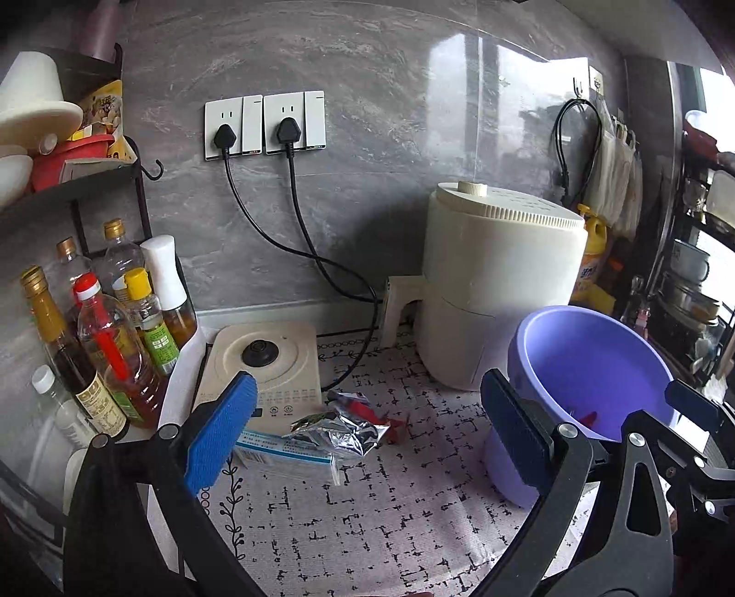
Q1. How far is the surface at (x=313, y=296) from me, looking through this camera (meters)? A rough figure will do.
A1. 0.48 m, roughly.

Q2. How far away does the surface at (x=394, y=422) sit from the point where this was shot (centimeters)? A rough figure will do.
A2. It's roughly 33 cm from the lens.

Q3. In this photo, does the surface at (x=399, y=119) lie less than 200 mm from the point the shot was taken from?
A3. No.

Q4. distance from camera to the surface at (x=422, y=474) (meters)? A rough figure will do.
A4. Looks like 0.26 m.

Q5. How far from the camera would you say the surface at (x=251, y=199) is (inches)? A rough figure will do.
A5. The depth is 15 in.

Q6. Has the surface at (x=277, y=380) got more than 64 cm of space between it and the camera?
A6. No.

